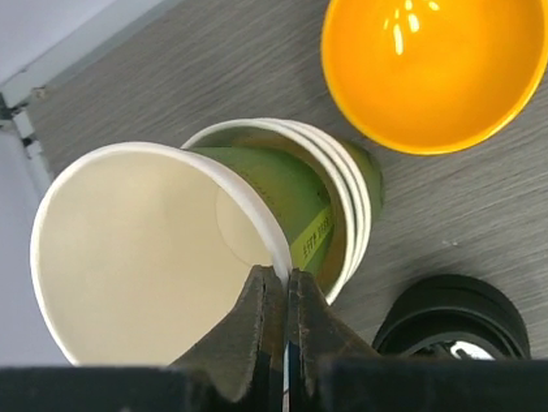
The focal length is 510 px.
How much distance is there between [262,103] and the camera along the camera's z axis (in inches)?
13.90

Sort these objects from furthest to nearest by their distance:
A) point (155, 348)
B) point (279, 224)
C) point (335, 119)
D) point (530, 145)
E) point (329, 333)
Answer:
point (335, 119), point (530, 145), point (155, 348), point (279, 224), point (329, 333)

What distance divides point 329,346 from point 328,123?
0.264 metres

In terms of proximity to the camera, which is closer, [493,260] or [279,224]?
[279,224]

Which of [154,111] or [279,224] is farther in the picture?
[154,111]

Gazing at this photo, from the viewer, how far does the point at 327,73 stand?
0.896ft

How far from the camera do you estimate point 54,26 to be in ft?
1.356

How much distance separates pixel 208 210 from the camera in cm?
20.7

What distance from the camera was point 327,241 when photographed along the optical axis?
0.636 feet

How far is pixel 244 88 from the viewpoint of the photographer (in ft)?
1.172

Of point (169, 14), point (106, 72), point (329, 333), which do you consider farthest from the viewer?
point (106, 72)

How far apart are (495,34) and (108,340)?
9.47 inches

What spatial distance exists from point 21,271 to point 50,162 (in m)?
0.105

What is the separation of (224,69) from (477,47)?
0.169m

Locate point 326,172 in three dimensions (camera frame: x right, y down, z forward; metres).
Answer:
(0.021, -0.013, 0.204)

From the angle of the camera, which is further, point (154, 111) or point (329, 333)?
point (154, 111)

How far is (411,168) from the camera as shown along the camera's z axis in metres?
0.319

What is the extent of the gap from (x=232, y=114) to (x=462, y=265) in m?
0.186

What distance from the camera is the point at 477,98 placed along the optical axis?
0.271m

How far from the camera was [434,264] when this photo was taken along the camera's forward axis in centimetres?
32.3

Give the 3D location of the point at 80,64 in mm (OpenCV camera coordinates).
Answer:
(-159, -116, 425)

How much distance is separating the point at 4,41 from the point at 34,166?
0.117 metres

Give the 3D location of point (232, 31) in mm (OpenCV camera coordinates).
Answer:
(-28, -120, 354)
